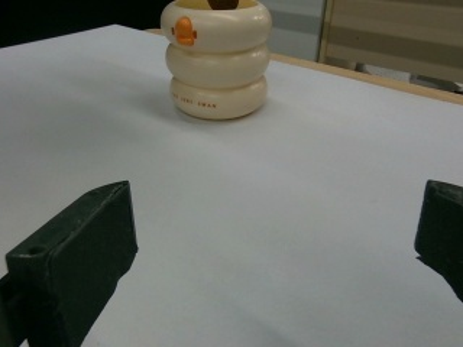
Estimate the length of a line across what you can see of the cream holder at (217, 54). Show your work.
Real span ≈ 9.6 cm
Opposite edges: (167, 60), (268, 60)
Apparent span = 268 − 167 = 101 px
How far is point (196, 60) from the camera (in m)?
0.277
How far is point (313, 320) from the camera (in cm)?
15.4
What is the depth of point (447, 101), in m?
0.397
